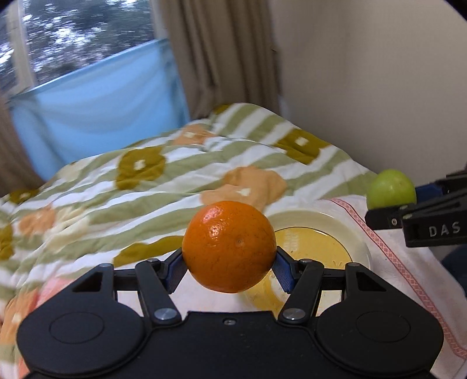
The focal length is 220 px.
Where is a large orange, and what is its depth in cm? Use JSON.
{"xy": [229, 240], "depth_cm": 11.6}
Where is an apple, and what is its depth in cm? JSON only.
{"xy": [391, 188], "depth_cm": 14.5}
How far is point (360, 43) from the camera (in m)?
0.600
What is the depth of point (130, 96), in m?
1.134
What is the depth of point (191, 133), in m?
1.060
